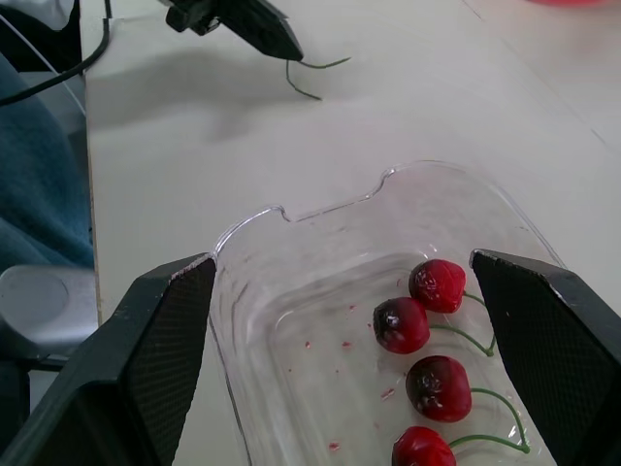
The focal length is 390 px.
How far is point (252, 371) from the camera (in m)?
0.212
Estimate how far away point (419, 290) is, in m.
0.219
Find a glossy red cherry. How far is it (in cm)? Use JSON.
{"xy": [400, 319], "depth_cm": 20.4}
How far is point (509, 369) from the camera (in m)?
0.084
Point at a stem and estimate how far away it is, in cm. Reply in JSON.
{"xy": [471, 437], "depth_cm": 19.4}
